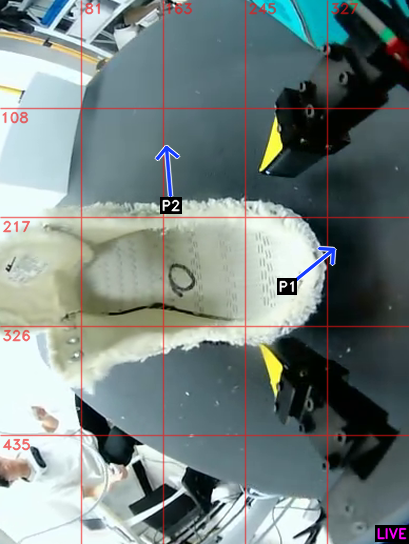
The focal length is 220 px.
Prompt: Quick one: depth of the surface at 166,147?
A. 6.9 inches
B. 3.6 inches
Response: A

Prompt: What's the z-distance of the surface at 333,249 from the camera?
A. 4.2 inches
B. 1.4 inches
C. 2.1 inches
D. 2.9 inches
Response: A

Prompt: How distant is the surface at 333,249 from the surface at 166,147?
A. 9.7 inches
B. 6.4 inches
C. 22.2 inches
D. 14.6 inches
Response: B

